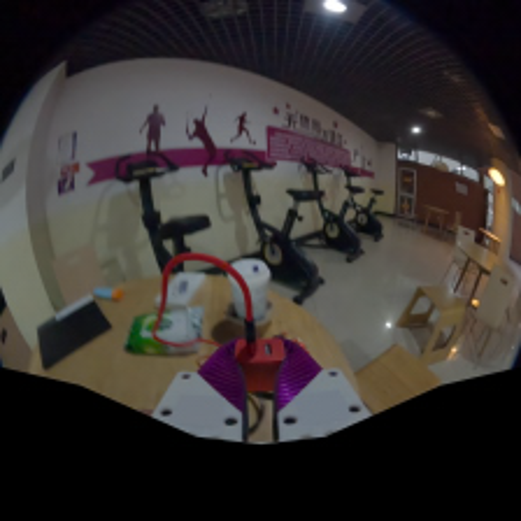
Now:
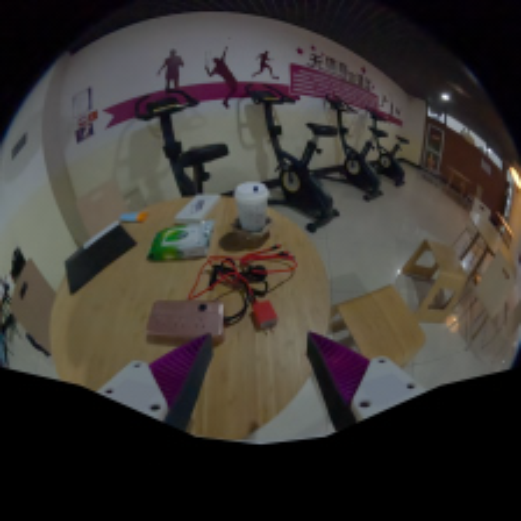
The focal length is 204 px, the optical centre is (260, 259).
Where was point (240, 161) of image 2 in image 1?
[220, 235]
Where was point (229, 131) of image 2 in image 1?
[208, 202]
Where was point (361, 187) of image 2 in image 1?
[342, 249]
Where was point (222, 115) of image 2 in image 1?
[201, 184]
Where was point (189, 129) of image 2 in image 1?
[168, 197]
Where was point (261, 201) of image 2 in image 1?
[262, 283]
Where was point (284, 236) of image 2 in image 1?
[288, 321]
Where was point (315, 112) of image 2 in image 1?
[290, 178]
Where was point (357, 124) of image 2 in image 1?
[331, 185]
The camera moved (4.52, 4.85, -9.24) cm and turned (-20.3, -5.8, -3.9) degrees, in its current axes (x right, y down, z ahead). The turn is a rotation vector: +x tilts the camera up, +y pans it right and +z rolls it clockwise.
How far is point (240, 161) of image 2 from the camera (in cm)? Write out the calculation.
Same point in image 1: (220, 235)
Lens distortion: too large to triangulate
Depth by eye ~ 229.1 cm
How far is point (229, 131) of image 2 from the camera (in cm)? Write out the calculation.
Same point in image 1: (208, 202)
Lens distortion: too large to triangulate
Depth by eye ~ 195.3 cm
